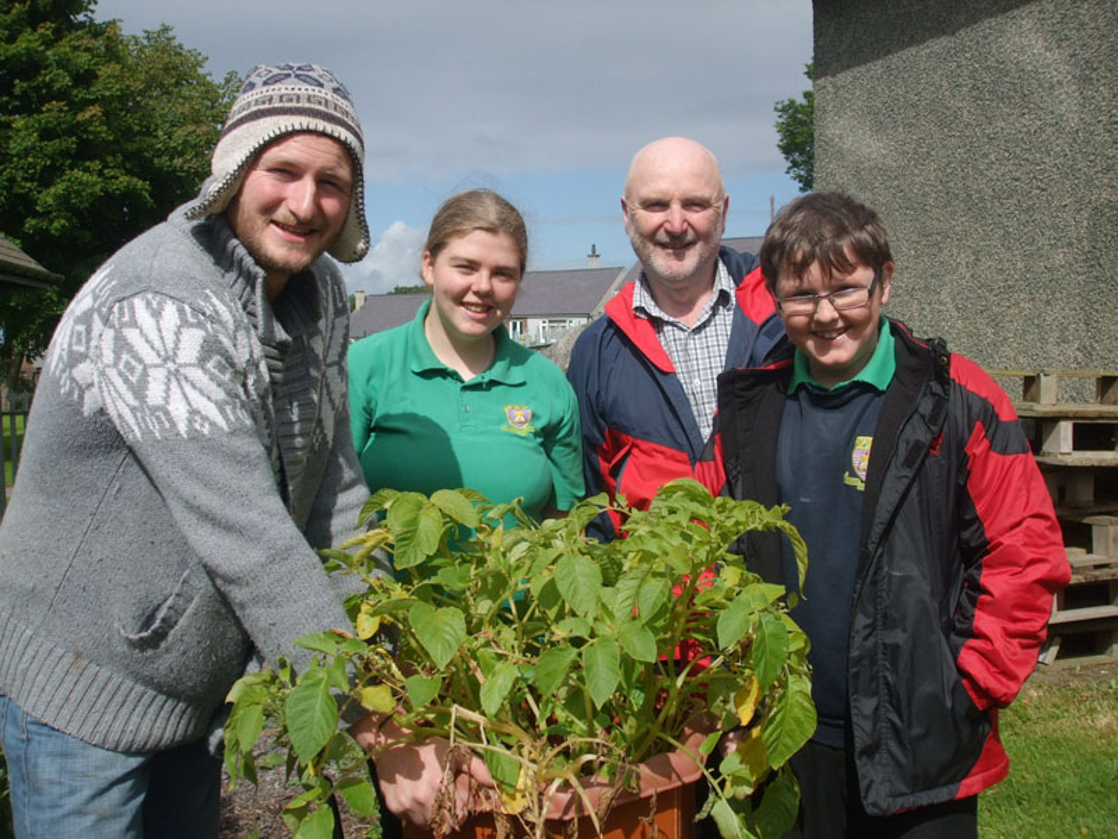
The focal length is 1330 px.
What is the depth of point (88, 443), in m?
1.596
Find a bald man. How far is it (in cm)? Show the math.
Position in the image: (668, 333)
Edge pixels: (612, 537), (702, 146)
Apparent size = √((702 - 612)² + (537 - 146)²) = 401 px
True size ≈ 72.2 cm
Distance = focal length · true size / apparent size = 1330 · 72.2 / 401 = 239.5 cm
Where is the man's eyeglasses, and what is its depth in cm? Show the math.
Position in the image: (833, 298)
Edge pixels: (780, 308), (872, 291)
Apparent size = √((872 - 780)² + (308 - 291)²) = 94 px
True size ≈ 13.7 cm
Distance = focal length · true size / apparent size = 1330 · 13.7 / 94 = 193.8 cm
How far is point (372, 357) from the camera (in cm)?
222.7
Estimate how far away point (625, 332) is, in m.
2.397
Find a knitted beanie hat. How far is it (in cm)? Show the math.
Position in the image: (278, 119)
Edge pixels: (243, 85), (368, 251)
Apparent size = √((368 - 243)² + (251 - 85)²) = 208 px
True size ≈ 26.2 cm
Distance = focal length · true size / apparent size = 1330 · 26.2 / 208 = 167.5 cm
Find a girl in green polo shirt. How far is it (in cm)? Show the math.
Position in the image: (467, 376)
Edge pixels: (453, 197), (478, 491)
Apparent size = √((478 - 453)² + (491 - 197)²) = 295 px
True size ≈ 48.9 cm
Distance = focal length · true size / apparent size = 1330 · 48.9 / 295 = 220.5 cm
